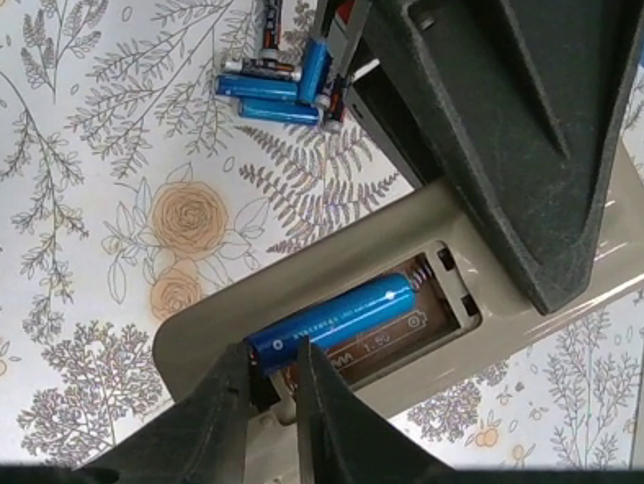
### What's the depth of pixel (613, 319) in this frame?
44.2 cm

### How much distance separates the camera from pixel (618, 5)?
15.1 cm

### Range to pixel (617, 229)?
16.3 cm

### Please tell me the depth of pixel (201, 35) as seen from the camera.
33.4 cm

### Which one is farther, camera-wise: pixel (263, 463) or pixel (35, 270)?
Pixel (35, 270)

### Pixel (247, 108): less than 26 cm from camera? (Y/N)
N

